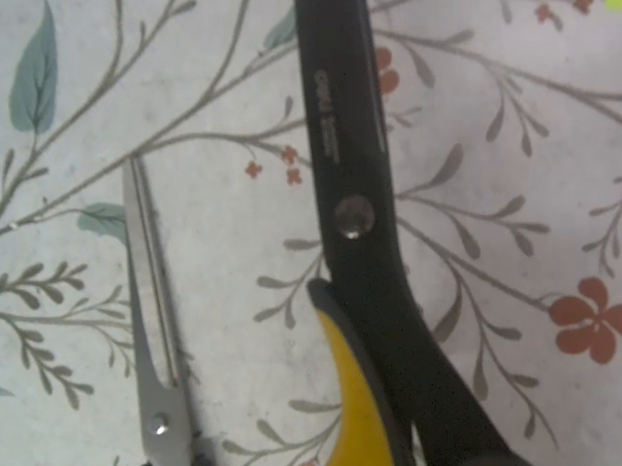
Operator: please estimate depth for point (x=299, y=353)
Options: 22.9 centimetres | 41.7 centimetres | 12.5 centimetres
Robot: 12.5 centimetres
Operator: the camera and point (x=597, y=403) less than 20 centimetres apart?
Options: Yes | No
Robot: Yes
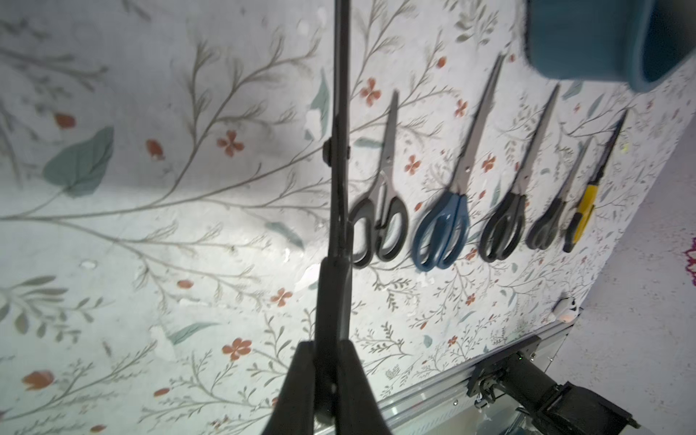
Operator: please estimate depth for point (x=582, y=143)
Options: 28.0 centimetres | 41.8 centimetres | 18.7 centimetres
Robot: 28.0 centimetres
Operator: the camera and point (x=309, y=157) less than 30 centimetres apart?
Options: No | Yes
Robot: Yes
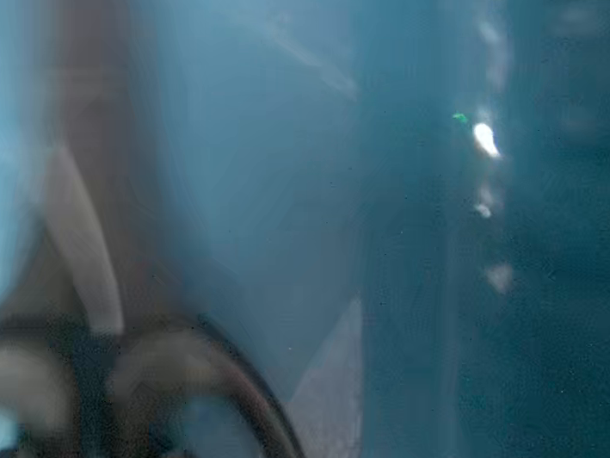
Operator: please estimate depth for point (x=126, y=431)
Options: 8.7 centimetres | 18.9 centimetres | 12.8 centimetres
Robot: 8.7 centimetres
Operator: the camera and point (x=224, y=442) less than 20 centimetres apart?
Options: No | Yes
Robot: Yes
